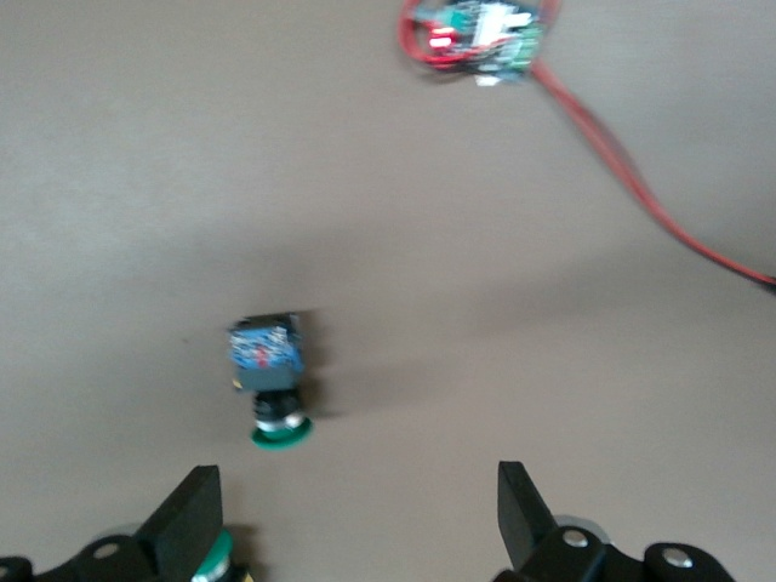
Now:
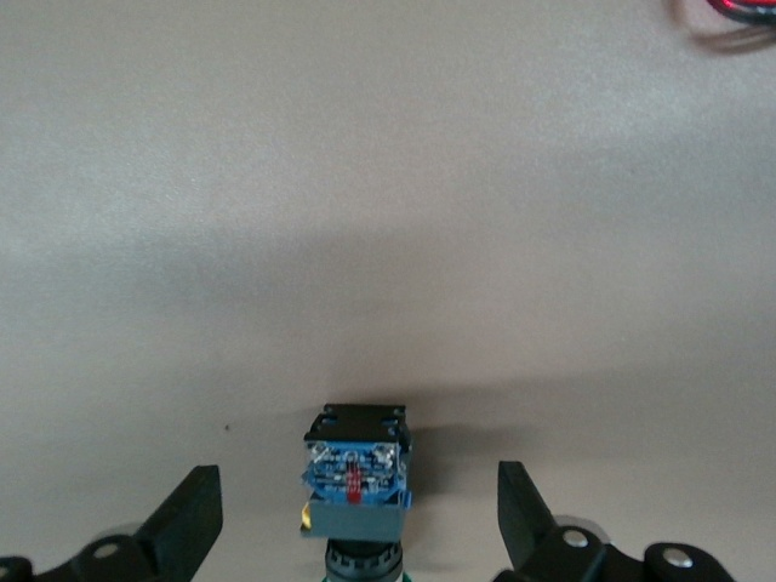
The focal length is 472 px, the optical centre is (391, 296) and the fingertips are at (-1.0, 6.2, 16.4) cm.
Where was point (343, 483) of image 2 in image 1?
[254, 356]
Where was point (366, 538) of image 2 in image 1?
[274, 388]
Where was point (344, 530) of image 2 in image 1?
[260, 384]
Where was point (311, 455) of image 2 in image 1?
[231, 340]
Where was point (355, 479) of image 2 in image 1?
[261, 353]
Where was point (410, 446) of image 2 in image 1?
[298, 335]
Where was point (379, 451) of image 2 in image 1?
[272, 334]
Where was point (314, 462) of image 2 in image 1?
[234, 345]
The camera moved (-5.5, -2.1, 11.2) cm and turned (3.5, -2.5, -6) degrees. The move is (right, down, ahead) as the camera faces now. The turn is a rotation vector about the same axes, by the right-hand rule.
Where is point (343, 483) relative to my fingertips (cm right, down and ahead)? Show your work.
Match in image 1: (254, 356)
Lens distortion: small
Without the rotation = (254, 356) rotated by (-3.5, 2.5, 6) degrees = (268, 371)
Shift in y = 371 − 483 = -112 px
Pixels from centre = 371 − 296 = 75 px
Depth = (focal length × move down − pixels from centre × move ahead) ÷ shift = (472 × (-2.1) − 75 × 11.2) ÷ (-112) = (-991.2 − 840) ÷ (-112) = -1831.2 ÷ (-112) = 16.4 cm
Right of the camera = (x − centre x) × depth ÷ focal length = (343 − 391) × 16.4 ÷ 472 = -1.7 cm
Down from the camera = (y − centre y) × depth ÷ focal length = (483 − 296) × 16.4 ÷ 472 = 6.5 cm
Offset = (right, down, depth) − fingertips = (-1.7, 6.5, 16.4) − (-1.0, 6.2, 16.4) = (-0.7, 0.3, 0.0) cm
Would the fingertips close on that exact spot? yes
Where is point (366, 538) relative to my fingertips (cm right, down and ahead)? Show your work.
Match in image 1: (274, 388)
Lens distortion: small
Without the rotation = (274, 388) rotated by (-3.5, 2.5, 6) degrees = (284, 405)
Shift in y = 405 − 538 = -133 px
Pixels from centre = 405 − 296 = 109 px
Depth = (focal length × move down − pixels from centre × move ahead) ÷ shift = (472 × (-2.1) − 109 × 11.2) ÷ (-133) = (-991.2 − 1220.8) ÷ (-133) = -2212 ÷ (-133) = 16.6 cm
Right of the camera = (x − centre x) × depth ÷ focal length = (366 − 391) × 16.6 ÷ 472 = -0.9 cm
Down from the camera = (y − centre y) × depth ÷ focal length = (538 − 296) × 16.6 ÷ 472 = 8.5 cm
Offset = (right, down, depth) − fingertips = (-0.9, 8.5, 16.6) − (-1.0, 6.2, 16.4) = (0.1, 2.3, 0.2) cm
Would the fingertips close on that exact spot? no
